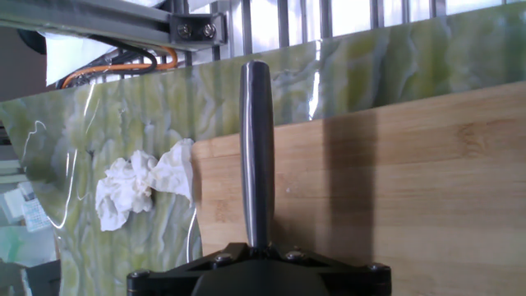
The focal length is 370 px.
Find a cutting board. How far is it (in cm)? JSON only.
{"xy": [400, 175], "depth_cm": 23.9}
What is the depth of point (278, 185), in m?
0.297
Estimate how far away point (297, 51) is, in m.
0.301
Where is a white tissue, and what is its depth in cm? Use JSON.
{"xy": [137, 175], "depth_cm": 41.6}
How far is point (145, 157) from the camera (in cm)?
41.3
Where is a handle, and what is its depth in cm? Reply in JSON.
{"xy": [256, 116], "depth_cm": 15.3}
